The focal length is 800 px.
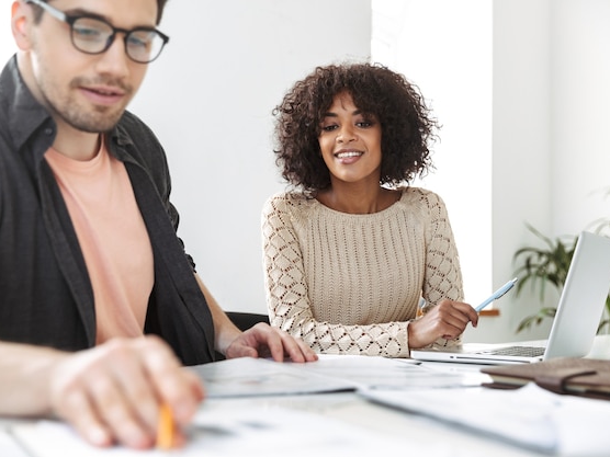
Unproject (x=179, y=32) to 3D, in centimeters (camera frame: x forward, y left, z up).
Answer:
(301, 47, 74)

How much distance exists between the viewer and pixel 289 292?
218 centimetres

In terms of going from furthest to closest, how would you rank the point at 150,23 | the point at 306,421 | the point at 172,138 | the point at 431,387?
1. the point at 172,138
2. the point at 150,23
3. the point at 431,387
4. the point at 306,421

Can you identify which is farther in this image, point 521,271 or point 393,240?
point 521,271

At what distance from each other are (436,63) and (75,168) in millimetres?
3821

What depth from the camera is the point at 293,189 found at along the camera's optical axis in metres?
2.67

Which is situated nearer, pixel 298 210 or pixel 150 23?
pixel 150 23

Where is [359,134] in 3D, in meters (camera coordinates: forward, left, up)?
(2.48, -0.17, 0.29)

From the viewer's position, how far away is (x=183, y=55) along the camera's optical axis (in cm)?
302

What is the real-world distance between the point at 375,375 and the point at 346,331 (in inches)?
34.2

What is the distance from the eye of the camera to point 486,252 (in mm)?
4723

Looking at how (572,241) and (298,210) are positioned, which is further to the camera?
(572,241)

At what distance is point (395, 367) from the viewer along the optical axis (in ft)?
4.06

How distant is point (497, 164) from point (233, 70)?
2114mm

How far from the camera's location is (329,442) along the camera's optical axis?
69 centimetres

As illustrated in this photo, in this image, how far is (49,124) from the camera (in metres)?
1.29

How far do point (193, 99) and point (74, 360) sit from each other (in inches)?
94.7

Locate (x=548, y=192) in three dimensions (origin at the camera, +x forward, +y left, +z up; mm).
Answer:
(5151, -1558, 232)

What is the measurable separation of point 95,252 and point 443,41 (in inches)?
154

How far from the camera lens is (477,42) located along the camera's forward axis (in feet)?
15.7

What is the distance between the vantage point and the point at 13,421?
2.56 ft

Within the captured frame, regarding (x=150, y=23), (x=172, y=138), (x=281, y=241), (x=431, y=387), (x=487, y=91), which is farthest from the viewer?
(x=487, y=91)

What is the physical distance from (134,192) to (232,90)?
1.73 m
